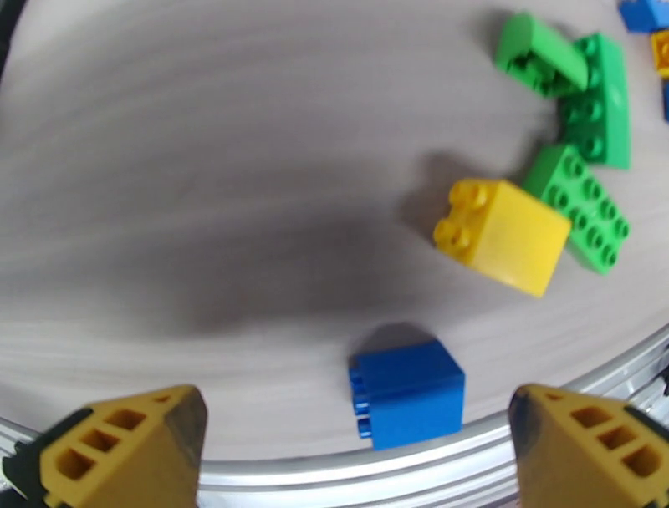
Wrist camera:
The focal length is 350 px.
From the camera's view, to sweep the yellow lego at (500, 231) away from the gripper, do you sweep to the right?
yes
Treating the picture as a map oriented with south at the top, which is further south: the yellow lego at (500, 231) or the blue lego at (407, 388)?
the yellow lego
